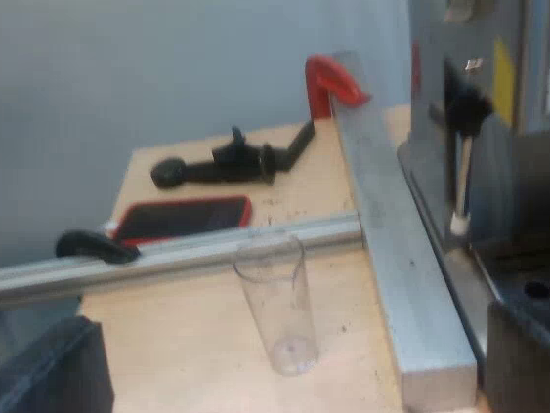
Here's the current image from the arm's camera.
Measured from the camera, the red clamp at column 331, row 80 is 0.724 meters away.
Out of the surface at column 201, row 76 and the surface at column 369, row 309, the one further from the camera is the surface at column 201, row 76.
From the look of it, the table at column 180, row 376 is 0.488 meters from the camera.
Of the surface at column 131, row 142 and the surface at column 109, row 385, the one in front from the camera's view is the surface at column 109, row 385.
